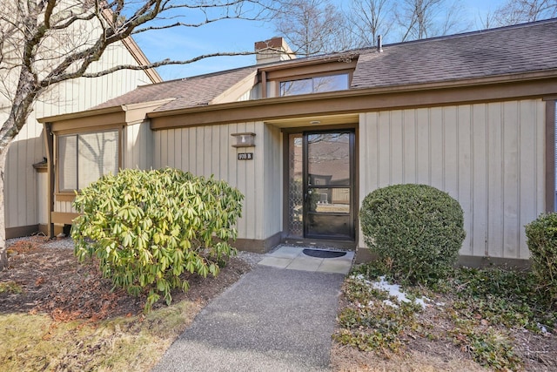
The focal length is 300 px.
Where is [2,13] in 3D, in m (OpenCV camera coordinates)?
(-4.13, -2.58, 4.47)

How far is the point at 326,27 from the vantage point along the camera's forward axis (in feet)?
19.8

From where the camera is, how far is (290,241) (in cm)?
589

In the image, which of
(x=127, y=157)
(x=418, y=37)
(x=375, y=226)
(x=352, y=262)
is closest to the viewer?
(x=375, y=226)

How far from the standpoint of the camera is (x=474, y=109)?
4086mm

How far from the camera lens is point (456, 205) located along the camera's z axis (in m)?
3.56

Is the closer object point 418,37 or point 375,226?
point 375,226

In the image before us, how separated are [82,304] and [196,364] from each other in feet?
6.04

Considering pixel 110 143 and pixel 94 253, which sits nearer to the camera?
pixel 94 253

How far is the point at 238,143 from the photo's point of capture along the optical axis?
521 centimetres

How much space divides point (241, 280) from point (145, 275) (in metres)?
1.23

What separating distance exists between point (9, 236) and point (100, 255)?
528 cm

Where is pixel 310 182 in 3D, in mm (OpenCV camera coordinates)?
(622, -68, 5848)

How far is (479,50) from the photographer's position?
220 inches

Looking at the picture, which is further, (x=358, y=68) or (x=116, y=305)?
(x=358, y=68)

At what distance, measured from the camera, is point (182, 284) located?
326cm

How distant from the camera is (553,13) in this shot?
8.48 metres

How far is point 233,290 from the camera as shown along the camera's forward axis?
11.6 feet

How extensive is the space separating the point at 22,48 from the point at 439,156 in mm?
7066

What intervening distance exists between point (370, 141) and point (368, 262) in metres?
1.80

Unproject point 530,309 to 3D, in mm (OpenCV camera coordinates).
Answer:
(2450, 1202, 2904)

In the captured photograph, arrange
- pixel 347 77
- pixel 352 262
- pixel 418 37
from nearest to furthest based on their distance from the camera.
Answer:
pixel 352 262
pixel 347 77
pixel 418 37

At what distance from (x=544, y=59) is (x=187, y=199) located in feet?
17.7
